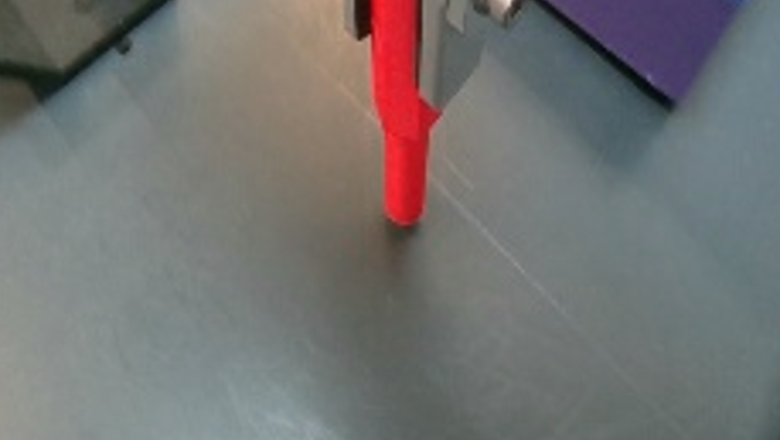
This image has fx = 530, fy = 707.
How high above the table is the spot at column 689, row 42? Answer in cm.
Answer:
3.0 centimeters
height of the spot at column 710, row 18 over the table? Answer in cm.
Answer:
4.2 centimeters
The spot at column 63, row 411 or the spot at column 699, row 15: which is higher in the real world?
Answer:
the spot at column 699, row 15
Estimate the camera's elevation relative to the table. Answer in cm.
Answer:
18.6 centimeters
